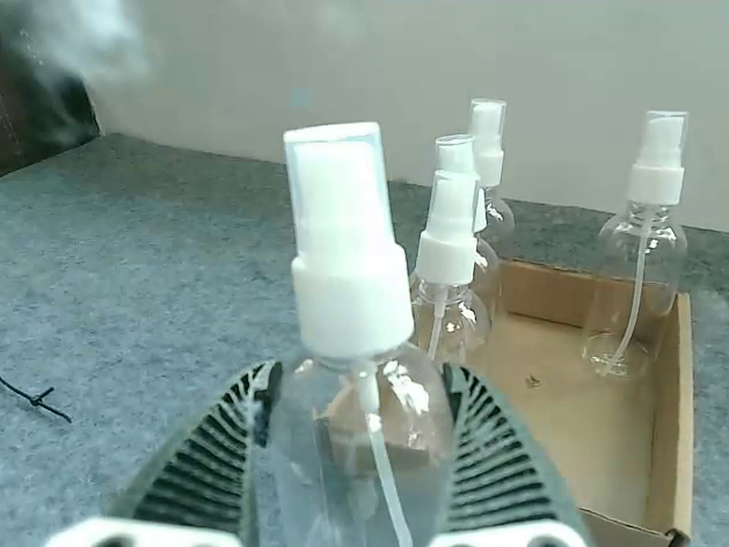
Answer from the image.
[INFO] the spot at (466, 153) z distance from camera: 0.224 metres
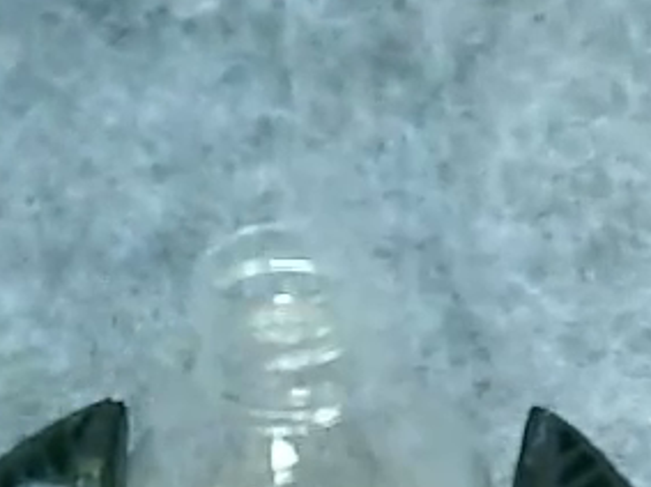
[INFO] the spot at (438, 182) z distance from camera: 0.120 metres
